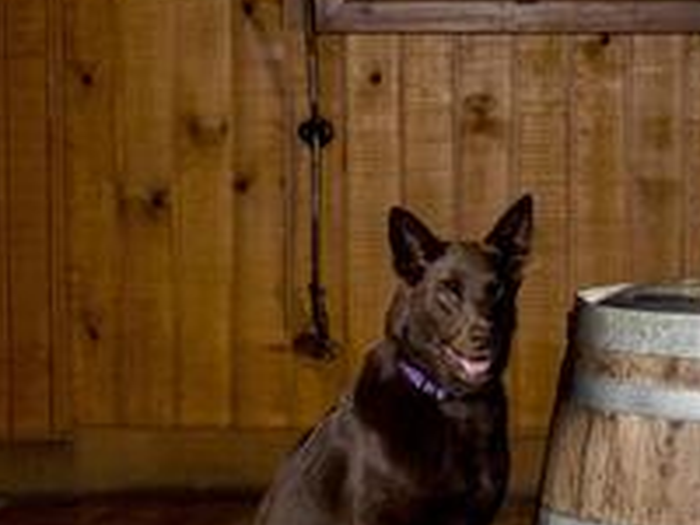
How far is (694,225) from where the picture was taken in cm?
678

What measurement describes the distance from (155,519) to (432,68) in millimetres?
1385

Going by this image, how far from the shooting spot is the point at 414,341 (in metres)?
2.91

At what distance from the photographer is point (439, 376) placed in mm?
2901

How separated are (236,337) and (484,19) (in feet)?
3.58

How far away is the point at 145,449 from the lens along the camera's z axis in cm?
703

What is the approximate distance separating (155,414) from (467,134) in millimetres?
1141

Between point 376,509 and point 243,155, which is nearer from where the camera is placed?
point 376,509

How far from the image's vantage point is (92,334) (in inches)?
276

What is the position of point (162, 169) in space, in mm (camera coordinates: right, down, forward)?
(-499, -249, 6957)

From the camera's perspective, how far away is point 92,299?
7008 mm

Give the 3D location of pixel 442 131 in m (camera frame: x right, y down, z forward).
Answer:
(0.25, -0.35, 6.83)

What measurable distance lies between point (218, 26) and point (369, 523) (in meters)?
4.11

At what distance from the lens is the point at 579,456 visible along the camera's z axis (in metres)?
2.90

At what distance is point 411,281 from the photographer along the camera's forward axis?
2.98 metres

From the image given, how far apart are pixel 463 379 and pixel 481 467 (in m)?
0.11

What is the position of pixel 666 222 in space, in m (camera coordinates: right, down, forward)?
(0.84, -0.11, 6.78)

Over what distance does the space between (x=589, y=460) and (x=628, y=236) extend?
13.0ft

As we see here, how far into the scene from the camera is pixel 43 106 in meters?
6.92
